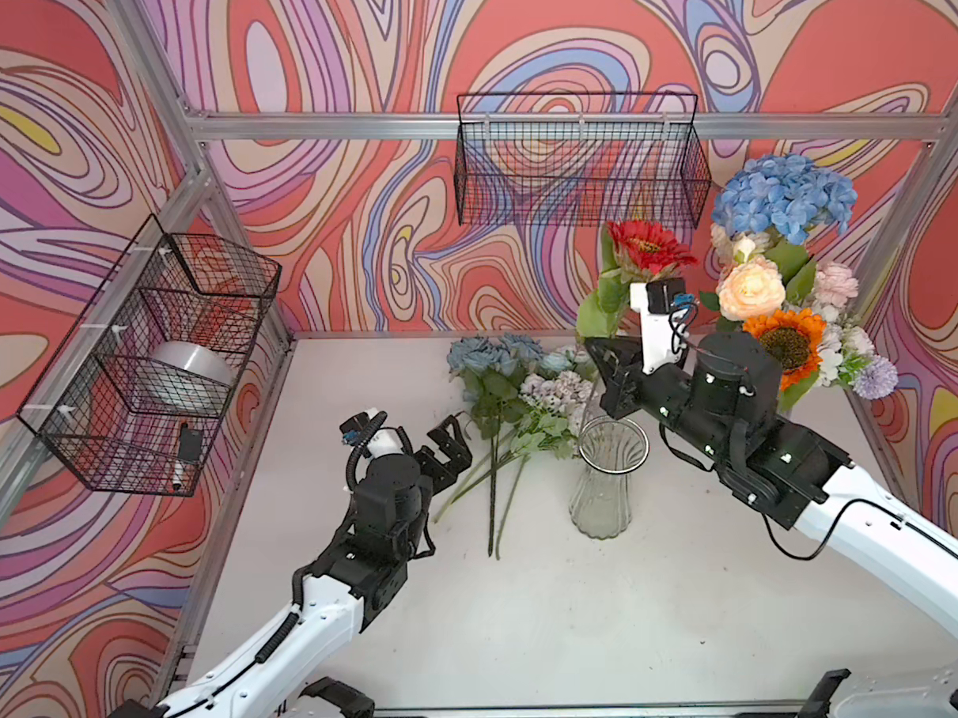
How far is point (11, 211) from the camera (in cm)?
62.4
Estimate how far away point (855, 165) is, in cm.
101.3
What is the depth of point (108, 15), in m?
0.78
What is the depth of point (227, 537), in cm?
95.6
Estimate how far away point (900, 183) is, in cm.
103.2
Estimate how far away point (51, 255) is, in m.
0.68
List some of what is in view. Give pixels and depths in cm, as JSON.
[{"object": "blue hydrangea flower stem", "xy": [787, 194], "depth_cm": 75.4}, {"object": "pastel mixed flower bouquet", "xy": [848, 359], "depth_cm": 79.1}, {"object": "pink peony flower stem", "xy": [836, 285], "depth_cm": 85.8}, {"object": "silver tape roll", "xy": [191, 376], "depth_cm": 70.9}]
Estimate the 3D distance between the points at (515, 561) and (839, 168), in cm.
87.3
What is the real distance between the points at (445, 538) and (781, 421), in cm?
58.7
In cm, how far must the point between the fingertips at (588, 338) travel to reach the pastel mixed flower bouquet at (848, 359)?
38.5
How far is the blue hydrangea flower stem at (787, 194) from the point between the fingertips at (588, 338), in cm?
34.1
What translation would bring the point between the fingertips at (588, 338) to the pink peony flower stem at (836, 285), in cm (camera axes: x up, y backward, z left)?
9.5, -18.7, -38.5
